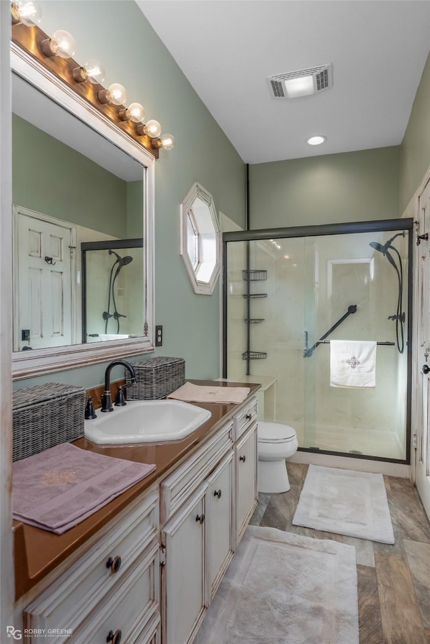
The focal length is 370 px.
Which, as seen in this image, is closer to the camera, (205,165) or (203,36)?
(203,36)

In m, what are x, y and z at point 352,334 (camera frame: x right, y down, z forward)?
(1.11, 0.10, 3.02)

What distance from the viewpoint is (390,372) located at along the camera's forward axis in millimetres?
2941

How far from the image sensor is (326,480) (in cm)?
275

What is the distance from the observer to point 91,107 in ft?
4.90

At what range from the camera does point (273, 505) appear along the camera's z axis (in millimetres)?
2373

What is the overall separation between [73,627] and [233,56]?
2717 mm

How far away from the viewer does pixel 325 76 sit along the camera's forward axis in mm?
2441

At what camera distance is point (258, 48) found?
7.24ft

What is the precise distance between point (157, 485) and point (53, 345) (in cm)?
62

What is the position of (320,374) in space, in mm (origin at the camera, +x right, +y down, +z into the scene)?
(883, 434, 3123)

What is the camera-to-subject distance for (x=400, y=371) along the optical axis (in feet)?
9.47

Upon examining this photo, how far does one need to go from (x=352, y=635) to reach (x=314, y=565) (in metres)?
0.40

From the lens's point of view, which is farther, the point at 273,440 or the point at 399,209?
the point at 399,209

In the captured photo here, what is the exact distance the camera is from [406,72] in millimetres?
2410

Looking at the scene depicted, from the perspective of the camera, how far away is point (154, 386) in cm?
172

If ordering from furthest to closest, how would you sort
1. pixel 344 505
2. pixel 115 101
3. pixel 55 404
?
pixel 344 505 > pixel 115 101 > pixel 55 404

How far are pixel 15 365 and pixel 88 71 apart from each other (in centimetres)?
112

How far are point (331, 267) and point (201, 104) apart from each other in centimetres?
158

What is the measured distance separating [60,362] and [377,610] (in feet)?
5.34

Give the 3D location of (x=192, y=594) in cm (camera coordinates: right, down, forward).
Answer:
(-8, 92, 126)

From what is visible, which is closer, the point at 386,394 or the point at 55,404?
the point at 55,404

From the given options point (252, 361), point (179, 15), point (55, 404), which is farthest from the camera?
point (252, 361)
